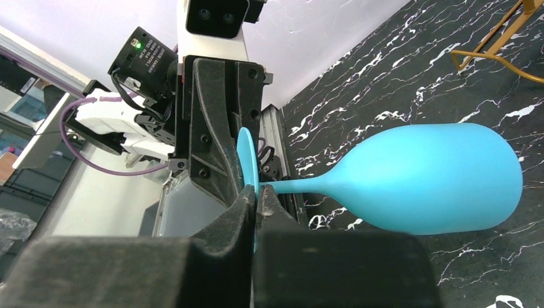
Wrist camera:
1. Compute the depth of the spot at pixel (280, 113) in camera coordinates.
75.7 cm
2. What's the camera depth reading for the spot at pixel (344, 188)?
17.6 cm
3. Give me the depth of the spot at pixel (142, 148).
51.2 cm
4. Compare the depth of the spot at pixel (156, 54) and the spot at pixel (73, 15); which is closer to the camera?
the spot at pixel (156, 54)
